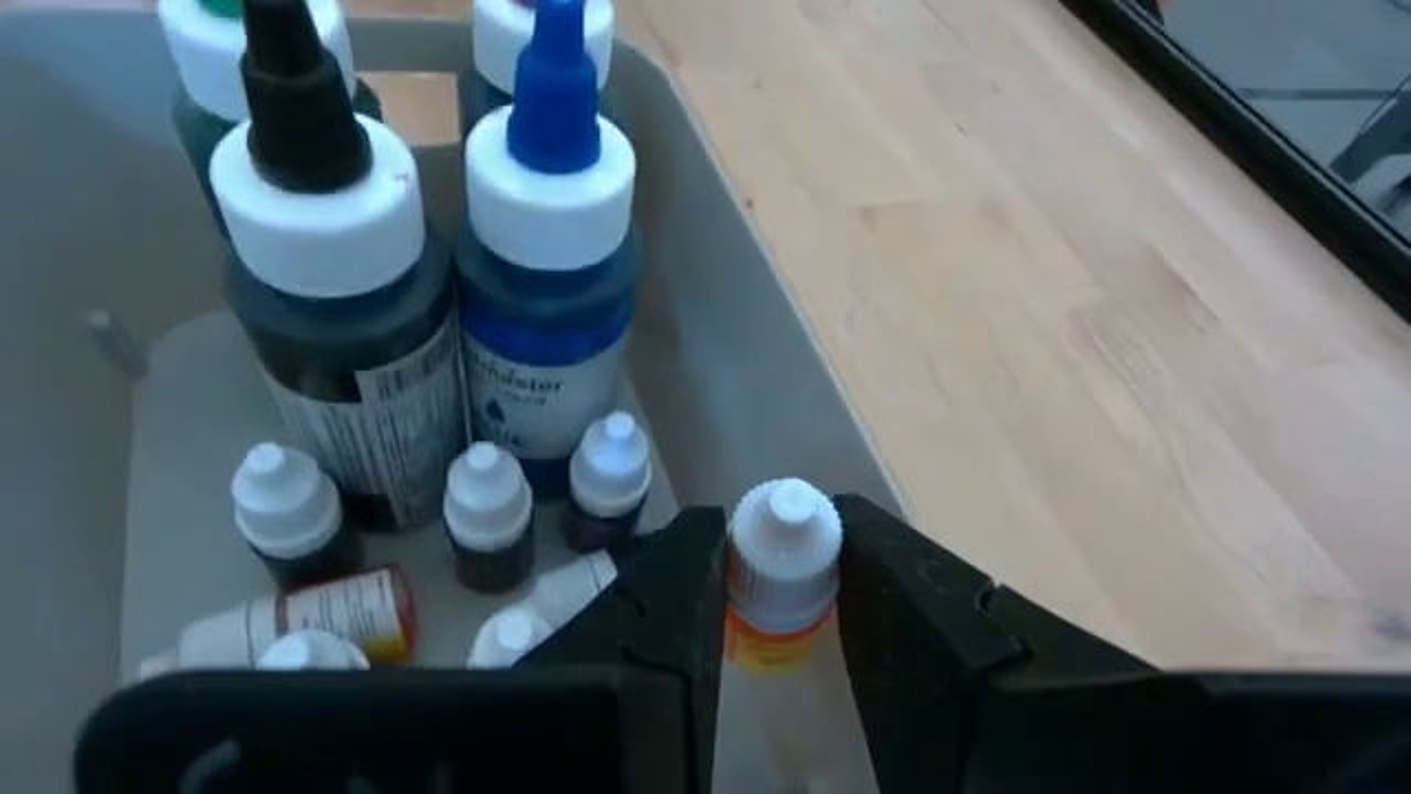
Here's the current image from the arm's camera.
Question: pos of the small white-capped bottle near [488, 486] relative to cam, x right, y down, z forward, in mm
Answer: (-42, 16, 136)

